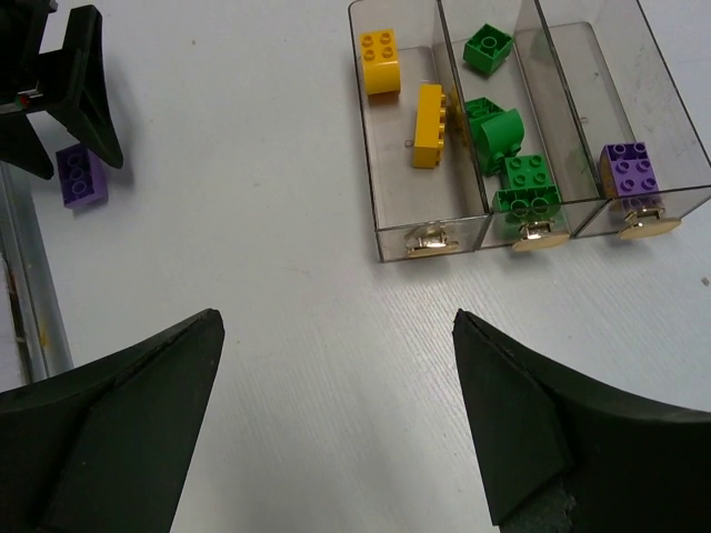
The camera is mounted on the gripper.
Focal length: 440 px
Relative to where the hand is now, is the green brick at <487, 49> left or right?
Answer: right
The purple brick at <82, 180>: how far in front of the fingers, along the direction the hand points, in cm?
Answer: 23.3 centimetres
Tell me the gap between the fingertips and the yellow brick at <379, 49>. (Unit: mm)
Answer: 318 millimetres
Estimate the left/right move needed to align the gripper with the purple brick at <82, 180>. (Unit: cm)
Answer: left: 24.6 centimetres
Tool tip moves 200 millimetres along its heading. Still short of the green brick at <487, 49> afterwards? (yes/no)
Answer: yes
